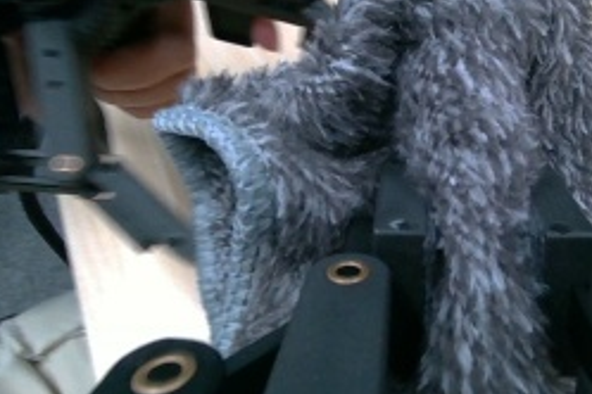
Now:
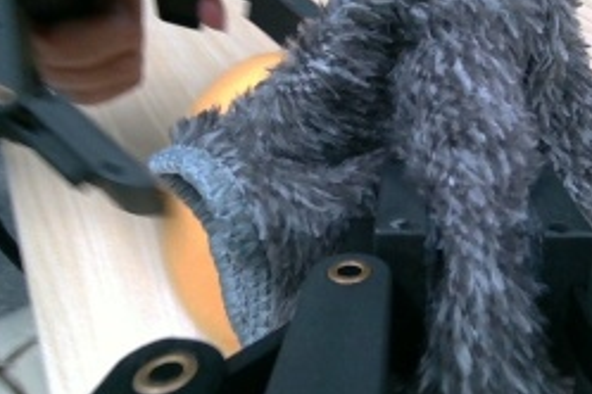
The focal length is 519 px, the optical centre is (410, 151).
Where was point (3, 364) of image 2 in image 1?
[39, 358]
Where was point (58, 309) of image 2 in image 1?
[104, 316]
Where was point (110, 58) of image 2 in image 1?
[163, 79]
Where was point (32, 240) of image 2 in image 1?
[77, 243]
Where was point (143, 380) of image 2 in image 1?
on the gripper
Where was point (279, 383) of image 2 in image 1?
on the gripper
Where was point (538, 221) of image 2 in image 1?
on the gripper
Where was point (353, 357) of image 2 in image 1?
on the gripper
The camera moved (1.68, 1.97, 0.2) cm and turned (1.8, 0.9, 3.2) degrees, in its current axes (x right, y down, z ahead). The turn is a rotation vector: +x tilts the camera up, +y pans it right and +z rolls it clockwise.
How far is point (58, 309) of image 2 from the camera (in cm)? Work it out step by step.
In image 1: (104, 316)
Lens distortion: small
With the camera's turn undone = (104, 316) rotated by (-1.8, -0.9, -3.2) degrees = (100, 353)
Disparity in y = 353 - 309 = 44 px
Pixels from centre = 353 - 151 = 202 px
Depth = (focal length * move down - pixels from centre * move ahead) / disparity = (519 * 1.97 - 202 * 0.2) / 44 = (1022.43 - 40.4) / 44 = 982.03 / 44 = 22.3 cm
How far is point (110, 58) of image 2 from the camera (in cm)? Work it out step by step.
In image 1: (163, 79)
Lens distortion: small
With the camera's turn undone = (163, 79) rotated by (-1.8, -0.9, -3.2) degrees = (151, 109)
Disparity in y = 109 - 58 = 51 px
Pixels from centre = 109 - 151 = -42 px
Depth = (focal length * move down - pixels from centre * move ahead) / disparity = (519 * 1.97 - (-42) * 0.2) / 51 = (1022.43 - (-8.4)) / 51 = 1030.83 / 51 = 20.2 cm
